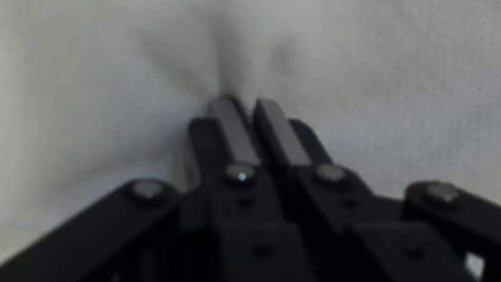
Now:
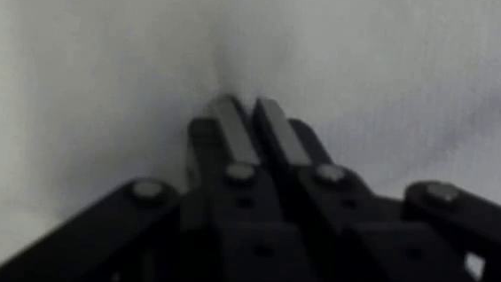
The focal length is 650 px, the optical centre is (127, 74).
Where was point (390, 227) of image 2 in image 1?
on the gripper
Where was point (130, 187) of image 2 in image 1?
on the gripper
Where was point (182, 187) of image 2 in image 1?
moved
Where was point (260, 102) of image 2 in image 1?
moved
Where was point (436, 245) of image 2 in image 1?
on the gripper
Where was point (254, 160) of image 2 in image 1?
on the gripper
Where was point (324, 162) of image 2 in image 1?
on the gripper
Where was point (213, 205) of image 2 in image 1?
on the gripper
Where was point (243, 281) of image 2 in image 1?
on the gripper
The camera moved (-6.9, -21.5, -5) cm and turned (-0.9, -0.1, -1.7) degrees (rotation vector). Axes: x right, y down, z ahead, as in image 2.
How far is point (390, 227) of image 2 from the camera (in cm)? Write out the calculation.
Same point in image 1: it moves with the camera, so can't triangulate
Depth ≈ 10.6 cm
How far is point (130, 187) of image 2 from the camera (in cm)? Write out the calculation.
Same point in image 1: it moves with the camera, so can't triangulate
Depth ≈ 12.2 cm
